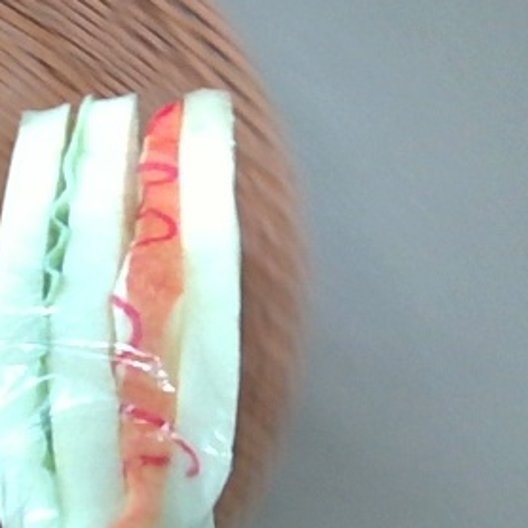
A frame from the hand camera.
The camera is 27.5 cm above the tabletop.
